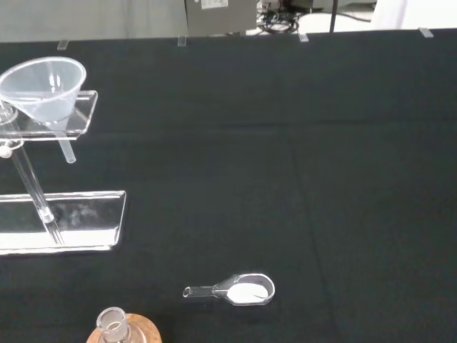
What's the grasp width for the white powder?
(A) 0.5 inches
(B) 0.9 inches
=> (B)
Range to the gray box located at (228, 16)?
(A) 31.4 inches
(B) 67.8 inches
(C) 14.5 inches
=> (B)
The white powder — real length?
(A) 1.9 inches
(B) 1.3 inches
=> (A)
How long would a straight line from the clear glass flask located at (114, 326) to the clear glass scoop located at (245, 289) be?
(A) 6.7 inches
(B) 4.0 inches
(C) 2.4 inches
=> (A)
